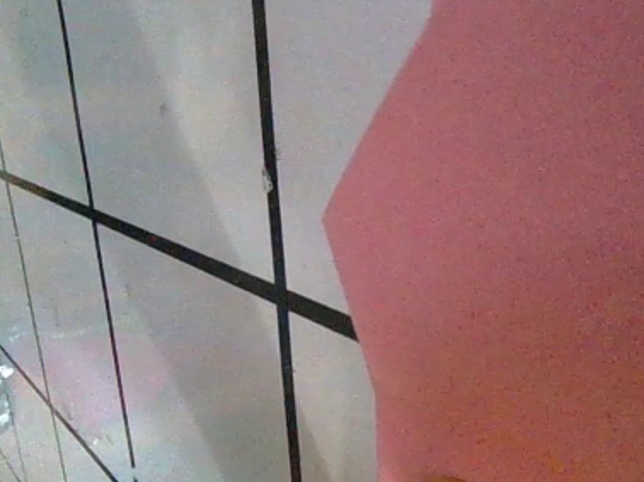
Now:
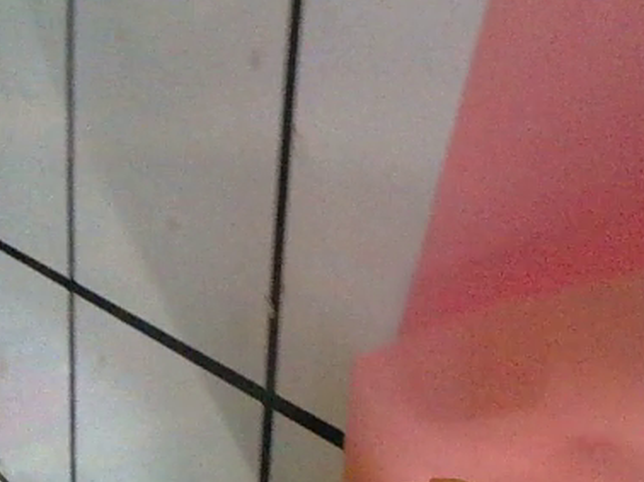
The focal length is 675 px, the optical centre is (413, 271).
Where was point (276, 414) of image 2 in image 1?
[291, 315]
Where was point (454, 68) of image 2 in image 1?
out of view
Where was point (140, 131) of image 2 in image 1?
[120, 9]
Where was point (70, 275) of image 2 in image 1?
[90, 202]
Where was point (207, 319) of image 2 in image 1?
[210, 215]
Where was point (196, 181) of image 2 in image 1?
[177, 47]
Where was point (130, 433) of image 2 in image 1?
[163, 367]
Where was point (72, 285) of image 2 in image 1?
[93, 213]
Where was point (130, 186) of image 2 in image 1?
[121, 80]
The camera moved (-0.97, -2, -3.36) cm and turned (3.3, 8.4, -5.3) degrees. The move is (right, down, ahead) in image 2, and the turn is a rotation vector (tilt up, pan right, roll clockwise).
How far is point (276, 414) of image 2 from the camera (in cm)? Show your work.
In image 1: (291, 315)
Lens distortion: small
Corrected for the turn = (291, 315) rotated by (-3.3, -8.4, 5.3) degrees = (179, 340)
Disparity in x = 179 - 276 = -97 px
Pixels from centre = 179 - 413 = -234 px
Depth = (focal length * move right - pixels from centre * move ahead) / disparity = (675 * (-0.97) - (-234) * (-3.36)) / (-97) = (-654.75 - 786.24) / (-97) = -1440.99 / (-97) = 14.9 cm
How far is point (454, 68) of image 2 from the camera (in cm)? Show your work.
In image 1: out of view, so can't triangulate
Depth: about 10.8 cm
